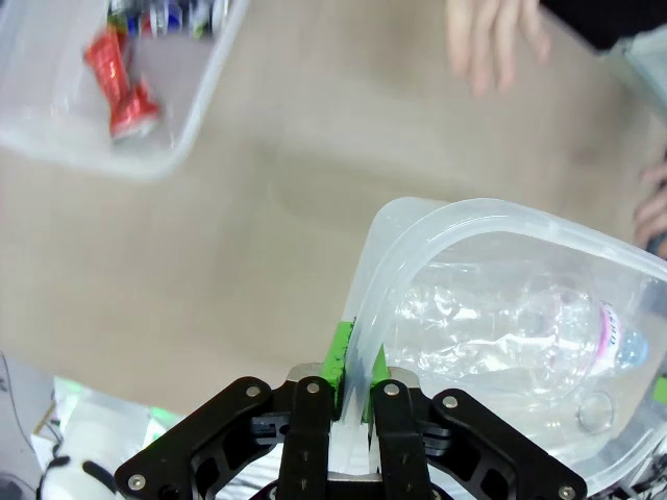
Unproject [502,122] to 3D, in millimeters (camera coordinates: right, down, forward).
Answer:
(190, -150, 378)

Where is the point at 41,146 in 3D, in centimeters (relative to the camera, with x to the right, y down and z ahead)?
(-30.4, -11.4, 29.7)

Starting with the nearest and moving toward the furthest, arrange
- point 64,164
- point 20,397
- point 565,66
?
point 64,164 → point 565,66 → point 20,397

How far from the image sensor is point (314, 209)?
36.9 cm

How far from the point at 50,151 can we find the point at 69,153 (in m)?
0.025

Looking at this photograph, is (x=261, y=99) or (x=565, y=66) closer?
(x=261, y=99)

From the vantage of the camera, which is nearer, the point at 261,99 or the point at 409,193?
the point at 261,99

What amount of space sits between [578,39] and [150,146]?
534mm

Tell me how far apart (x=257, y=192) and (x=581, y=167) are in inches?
15.94

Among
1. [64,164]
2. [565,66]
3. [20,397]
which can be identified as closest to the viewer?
[64,164]

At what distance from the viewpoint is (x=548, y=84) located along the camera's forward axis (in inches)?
14.77

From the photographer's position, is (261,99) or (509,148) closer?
(261,99)

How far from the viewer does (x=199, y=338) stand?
383 millimetres

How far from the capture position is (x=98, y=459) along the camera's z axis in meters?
0.379

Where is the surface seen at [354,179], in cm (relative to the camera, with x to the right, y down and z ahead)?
(2.1, -7.5, 36.8)

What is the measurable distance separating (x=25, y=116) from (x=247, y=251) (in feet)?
0.960

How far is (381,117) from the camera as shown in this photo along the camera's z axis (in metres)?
0.355

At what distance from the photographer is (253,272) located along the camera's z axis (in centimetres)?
37.4

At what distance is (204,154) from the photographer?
13.22 inches

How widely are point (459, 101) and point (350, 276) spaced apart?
220mm

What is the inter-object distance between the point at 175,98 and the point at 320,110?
0.140 metres

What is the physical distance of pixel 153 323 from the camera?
0.370 metres

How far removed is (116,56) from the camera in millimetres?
252
